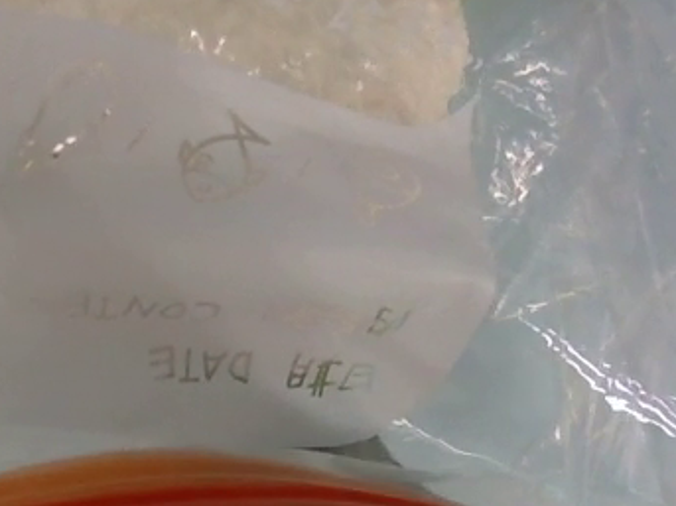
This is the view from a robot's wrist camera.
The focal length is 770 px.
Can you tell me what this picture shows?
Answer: It is a close-up of crinkled clear plastic and a pale sheet with faint upside-down printing, with a blurry orange-red shape along the bottom edge.
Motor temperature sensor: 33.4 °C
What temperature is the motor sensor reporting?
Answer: 33.4 °C
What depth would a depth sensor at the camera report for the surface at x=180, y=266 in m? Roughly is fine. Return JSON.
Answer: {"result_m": 0.11}
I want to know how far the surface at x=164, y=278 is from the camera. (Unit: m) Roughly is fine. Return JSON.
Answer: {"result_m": 0.11}
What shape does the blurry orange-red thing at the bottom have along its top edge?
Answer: A gentle curve, like an arc
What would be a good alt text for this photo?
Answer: Close-up of shiny plastic wrapping and a pale printed sheet seen upside down.
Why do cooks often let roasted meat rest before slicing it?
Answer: Resting helps the meat hold on to more of its juices when it is cut.
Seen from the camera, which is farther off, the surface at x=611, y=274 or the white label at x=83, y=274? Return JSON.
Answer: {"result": "surface at x=611, y=274"}
